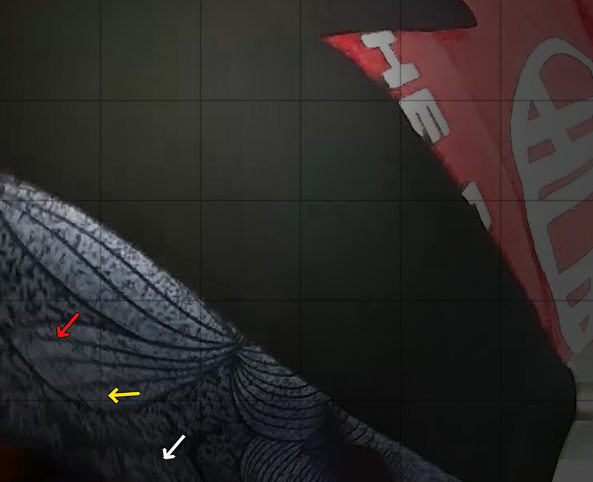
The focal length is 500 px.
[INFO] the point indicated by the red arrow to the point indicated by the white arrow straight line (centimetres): 4
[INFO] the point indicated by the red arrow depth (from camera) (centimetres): 9
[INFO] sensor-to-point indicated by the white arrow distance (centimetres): 10
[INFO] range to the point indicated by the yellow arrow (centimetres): 9
